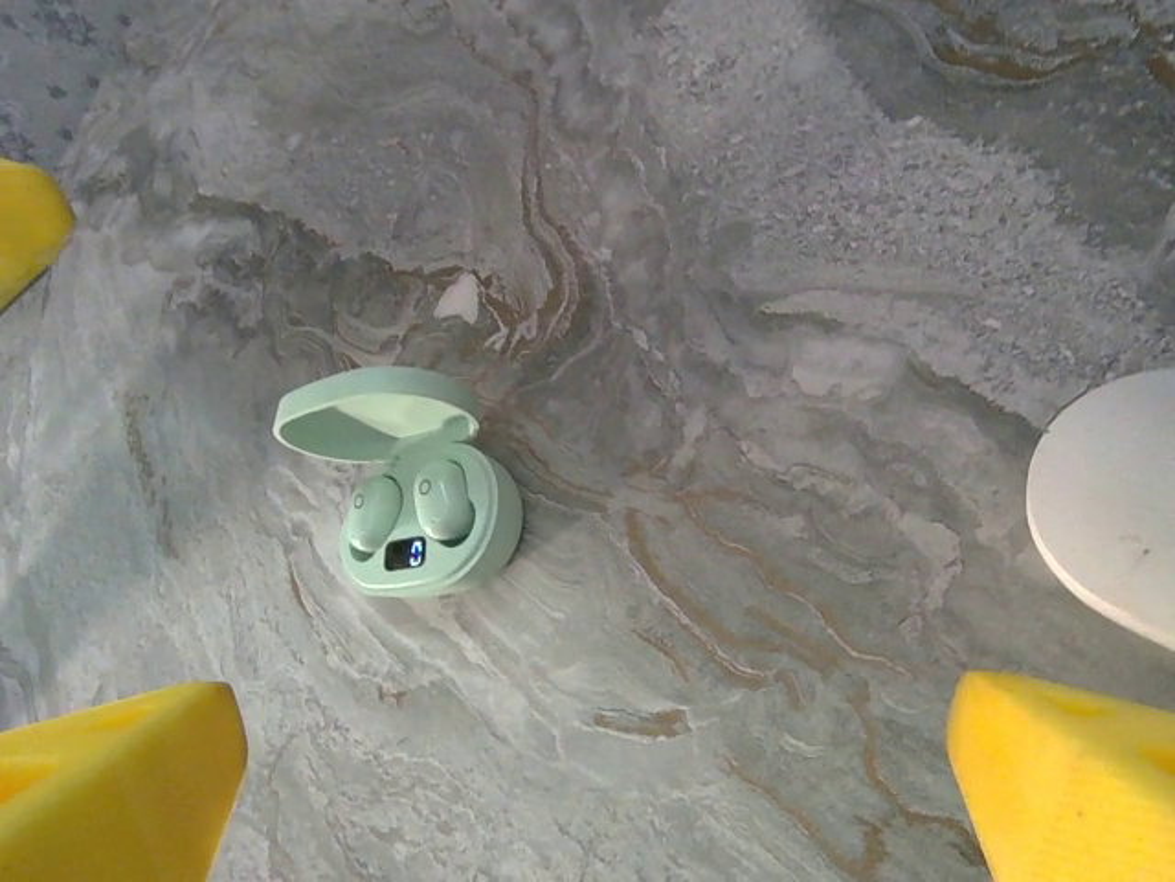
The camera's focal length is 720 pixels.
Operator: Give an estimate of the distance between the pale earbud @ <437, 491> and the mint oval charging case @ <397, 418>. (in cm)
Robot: Approximately 3 centimetres.
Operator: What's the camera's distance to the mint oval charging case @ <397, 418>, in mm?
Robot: Around 205 millimetres.
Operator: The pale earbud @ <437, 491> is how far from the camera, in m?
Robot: I'd estimate 0.19 metres.
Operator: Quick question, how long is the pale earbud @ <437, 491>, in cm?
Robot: About 2 centimetres, I think.
